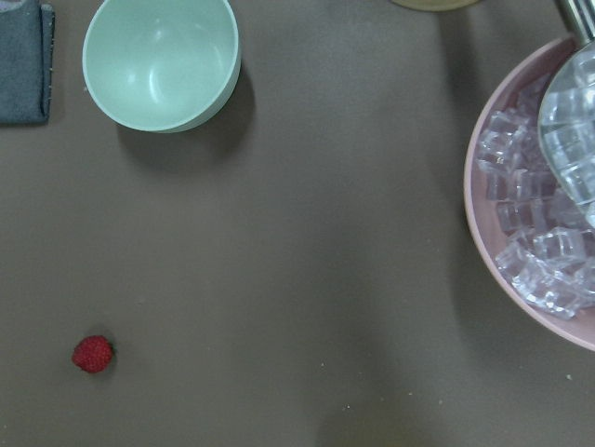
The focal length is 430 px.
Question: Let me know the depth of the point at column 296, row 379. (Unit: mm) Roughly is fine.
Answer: That's 362 mm.

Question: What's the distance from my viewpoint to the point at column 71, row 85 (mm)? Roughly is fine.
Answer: Close to 419 mm.

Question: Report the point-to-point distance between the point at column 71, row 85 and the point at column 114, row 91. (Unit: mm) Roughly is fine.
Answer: Around 85 mm.

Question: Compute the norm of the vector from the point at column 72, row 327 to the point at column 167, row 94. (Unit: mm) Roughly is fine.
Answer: About 233 mm.

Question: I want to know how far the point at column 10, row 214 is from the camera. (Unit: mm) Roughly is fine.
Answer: Estimated at 419 mm.

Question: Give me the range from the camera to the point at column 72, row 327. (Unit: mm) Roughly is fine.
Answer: The camera is 399 mm from the point at column 72, row 327.

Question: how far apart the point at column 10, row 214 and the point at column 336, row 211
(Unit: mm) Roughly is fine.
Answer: My estimate is 318 mm.

